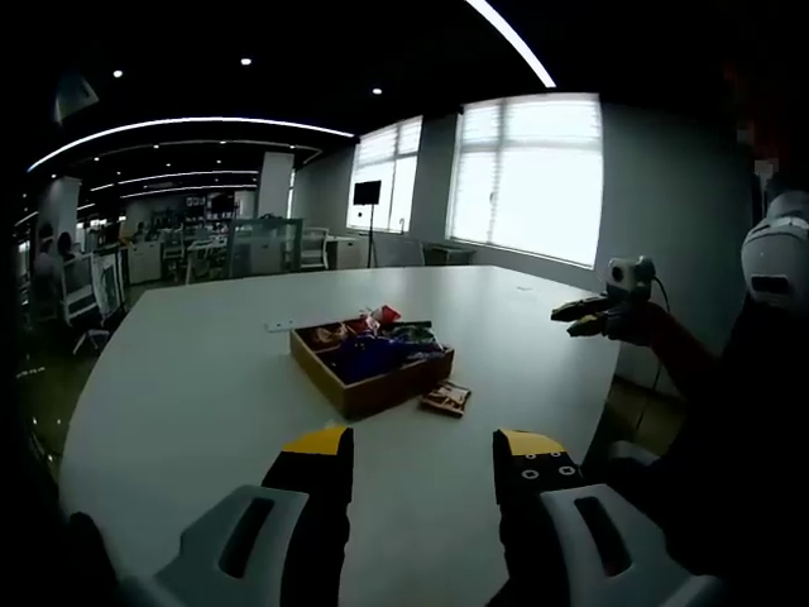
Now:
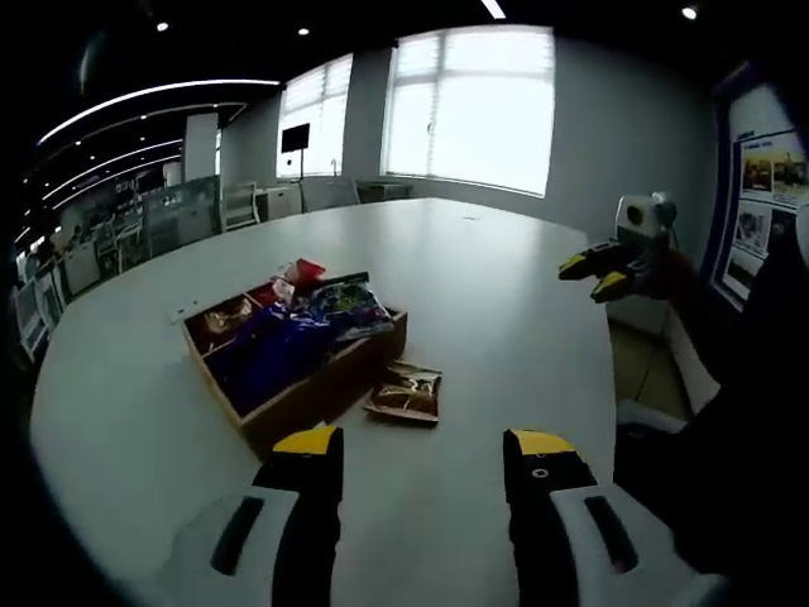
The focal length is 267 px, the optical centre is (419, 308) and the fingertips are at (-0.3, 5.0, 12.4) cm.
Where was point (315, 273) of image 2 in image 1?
[393, 317]
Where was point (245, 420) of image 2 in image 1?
[348, 386]
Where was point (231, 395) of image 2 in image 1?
[338, 373]
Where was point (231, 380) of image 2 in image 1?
[339, 365]
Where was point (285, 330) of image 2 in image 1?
[380, 343]
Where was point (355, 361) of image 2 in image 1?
[417, 371]
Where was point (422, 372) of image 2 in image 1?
[459, 388]
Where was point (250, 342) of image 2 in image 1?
[352, 348]
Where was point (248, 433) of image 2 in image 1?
[347, 396]
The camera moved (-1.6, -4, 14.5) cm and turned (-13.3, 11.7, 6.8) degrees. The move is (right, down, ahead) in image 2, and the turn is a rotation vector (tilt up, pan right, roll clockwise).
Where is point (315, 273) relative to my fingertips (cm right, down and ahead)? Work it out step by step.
Same point in image 1: (393, 317)
Lens distortion: too large to triangulate
Depth by eye ≈ 32.9 cm
Right of the camera ≈ -13.7 cm
Down from the camera ≈ -4.5 cm
From the fingertips = (right, down, depth) − fingertips = (-13.7, -4.5, 32.9) − (-0.3, 5.0, 12.4) = (-13.4, -9.5, 20.5) cm
Between the fingers? no
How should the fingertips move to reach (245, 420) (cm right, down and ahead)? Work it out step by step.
Same point in image 1: (348, 386)
Lens distortion: too large to triangulate
Depth by eye ≈ 14.0 cm
Right of the camera ≈ -11.7 cm
Down from the camera ≈ 7.6 cm
From the fingertips = (right, down, depth) − fingertips = (-11.7, 7.6, 14.0) − (-0.3, 5.0, 12.4) = (-11.4, 2.6, 1.6) cm
Between the fingers? no
